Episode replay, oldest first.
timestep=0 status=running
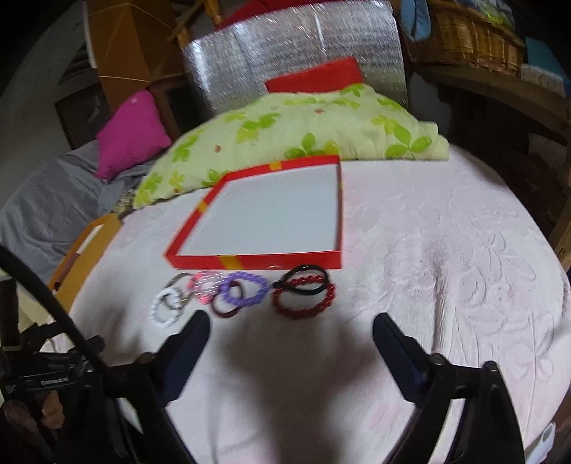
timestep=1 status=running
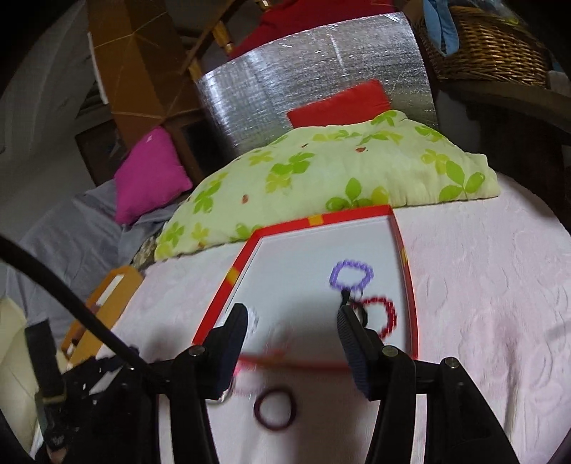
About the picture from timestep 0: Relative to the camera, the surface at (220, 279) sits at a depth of 0.288 meters.
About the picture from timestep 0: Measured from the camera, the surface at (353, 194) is 0.355 meters away.
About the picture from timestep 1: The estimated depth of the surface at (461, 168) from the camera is 0.294 meters.
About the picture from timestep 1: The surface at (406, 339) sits 0.192 meters from the camera.
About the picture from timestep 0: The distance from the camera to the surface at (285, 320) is 0.225 meters.
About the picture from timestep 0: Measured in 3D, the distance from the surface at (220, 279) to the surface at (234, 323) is 0.074 meters.
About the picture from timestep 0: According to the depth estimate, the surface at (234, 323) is 0.237 meters from the camera.
